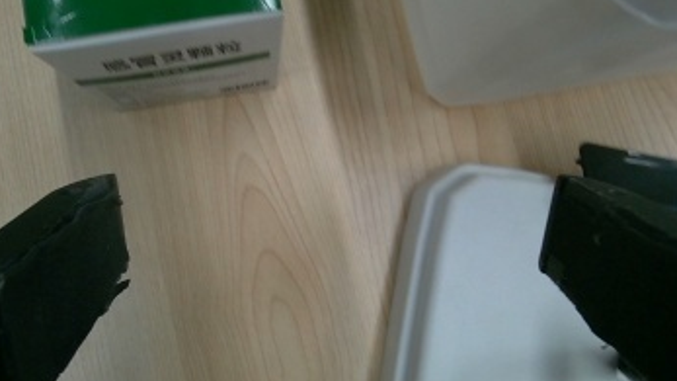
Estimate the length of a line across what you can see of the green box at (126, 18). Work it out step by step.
True size ≈ 7.6 cm
Edge pixels: (24, 18), (281, 18)
Size in pixels = 281 - 24 = 257 px
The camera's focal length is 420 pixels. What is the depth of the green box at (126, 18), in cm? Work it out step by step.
Distance from the camera = focal length × true size / size in pixels = 420 × 7.6 / 257 = 12.4 cm
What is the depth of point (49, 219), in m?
0.069
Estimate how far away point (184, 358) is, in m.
0.185
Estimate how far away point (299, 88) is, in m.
0.202
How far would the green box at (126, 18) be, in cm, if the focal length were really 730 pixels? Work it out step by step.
Distance from the camera = focal length × true size / size in pixels = 730 × 7.6 / 257 = 21.6 cm
